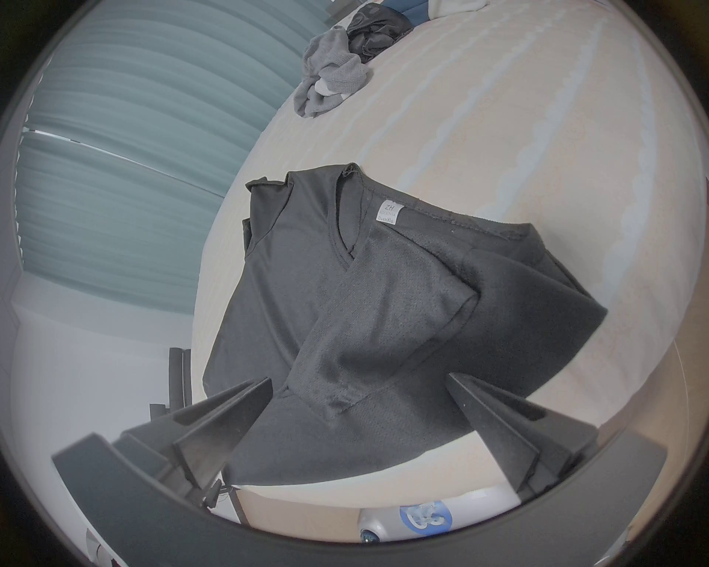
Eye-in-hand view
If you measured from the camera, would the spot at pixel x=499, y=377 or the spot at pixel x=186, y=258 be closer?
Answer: spot at pixel x=499, y=377
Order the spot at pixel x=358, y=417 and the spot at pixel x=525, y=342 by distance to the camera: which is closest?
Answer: spot at pixel x=525, y=342
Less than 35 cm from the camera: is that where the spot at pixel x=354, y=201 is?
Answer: Yep.
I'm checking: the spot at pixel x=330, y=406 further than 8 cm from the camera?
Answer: Yep.
